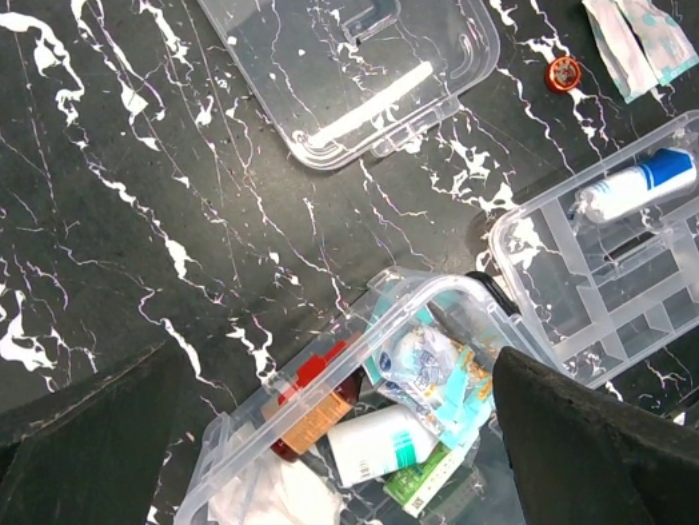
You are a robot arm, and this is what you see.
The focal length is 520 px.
Which has the larger depth value, the point at (535, 99) or the point at (38, 138)?
The point at (535, 99).

What is the true 3D distance from the point at (311, 392) to the point at (535, 99)? Measure in centimeters.
28.9 cm.

Depth reading at the point at (475, 202)? Measure in centimeters.
40.8 cm.

